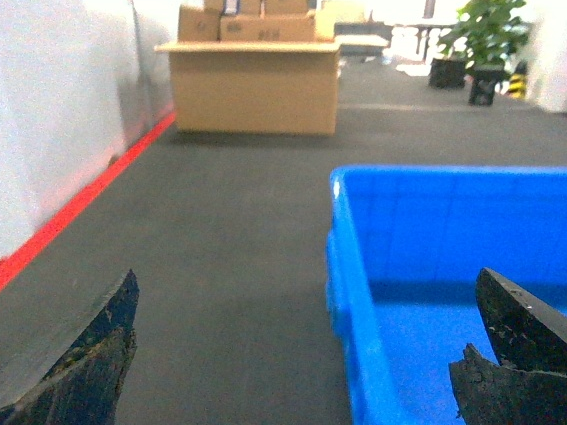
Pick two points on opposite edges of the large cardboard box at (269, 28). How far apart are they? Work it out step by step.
True span ~ 24.7 cm
Opposite edges: (221, 28), (314, 28)
Span in the image = 314 - 221 = 93 px
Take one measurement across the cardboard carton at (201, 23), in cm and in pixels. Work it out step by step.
True span ~ 11.2 cm
Opposite edges: (179, 23), (219, 23)
Span in the image = 219 - 179 = 40 px
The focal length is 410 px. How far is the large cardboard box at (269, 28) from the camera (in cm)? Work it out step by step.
Distance from the camera = focal length * true span / span in the image = 410 * 24.7 / 93 = 108.9 cm
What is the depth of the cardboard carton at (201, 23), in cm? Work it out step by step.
Distance from the camera = focal length * true span / span in the image = 410 * 11.2 / 40 = 114.8 cm
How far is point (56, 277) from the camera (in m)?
0.58
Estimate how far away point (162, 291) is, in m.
0.55
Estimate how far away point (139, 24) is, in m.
1.12
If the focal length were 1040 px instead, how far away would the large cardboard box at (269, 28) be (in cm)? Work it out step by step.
Distance from the camera = focal length * true span / span in the image = 1040 * 24.7 / 93 = 276.2 cm
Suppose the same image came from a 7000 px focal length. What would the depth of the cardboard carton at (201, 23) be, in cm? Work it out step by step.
Distance from the camera = focal length * true span / span in the image = 7000 * 11.2 / 40 = 1960.0 cm
